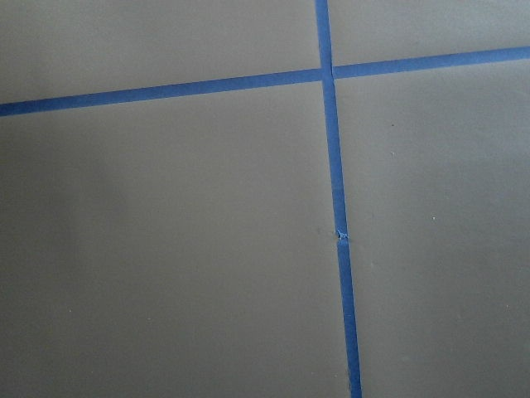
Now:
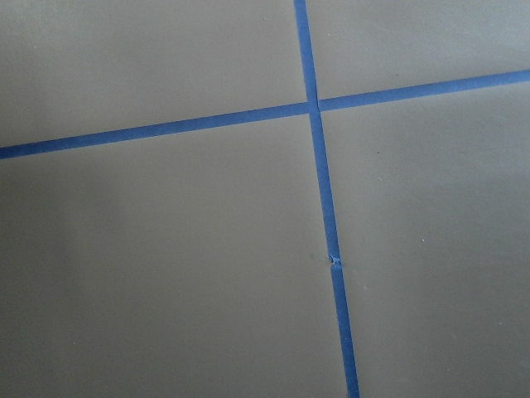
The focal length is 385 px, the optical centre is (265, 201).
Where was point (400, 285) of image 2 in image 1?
[407, 263]
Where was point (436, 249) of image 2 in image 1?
[447, 228]
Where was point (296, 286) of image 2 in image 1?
[301, 261]
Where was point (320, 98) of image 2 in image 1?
[334, 64]
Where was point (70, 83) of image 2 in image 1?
[70, 38]
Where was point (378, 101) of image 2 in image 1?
[395, 70]
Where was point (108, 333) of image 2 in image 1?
[106, 302]
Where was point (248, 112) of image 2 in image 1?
[258, 76]
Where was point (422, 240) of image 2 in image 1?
[433, 218]
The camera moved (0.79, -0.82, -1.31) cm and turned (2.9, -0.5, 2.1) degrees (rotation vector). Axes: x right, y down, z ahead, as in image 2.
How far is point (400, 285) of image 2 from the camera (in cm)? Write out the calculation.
In image 1: (407, 263)
Lens distortion: small
Without the rotation = (407, 263) rotated by (-2.9, 0.5, -2.1) degrees = (415, 278)
Parallax in x = 415 - 400 = 15 px
Pixels from centre = 415 - 265 = 150 px
Depth = (focal length · move right - pixels from centre · move ahead) / parallax = (385 · 0.79 - 150 · (-1.31)) / 15 = (304.15 - (-196.5)) / 15 = 500.65 / 15 = 33.4 cm
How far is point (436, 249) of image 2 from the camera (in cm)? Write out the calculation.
In image 1: (447, 228)
Lens distortion: small
Without the rotation = (447, 228) rotated by (-2.9, 0.5, -2.1) degrees = (453, 241)
Parallax in x = 453 - 436 = 17 px
Pixels from centre = 453 - 265 = 188 px
Depth = (focal length · move right - pixels from centre · move ahead) / parallax = (385 · 0.79 - 188 · (-1.31)) / 17 = (304.15 - (-246.28)) / 17 = 550.43 / 17 = 32.4 cm
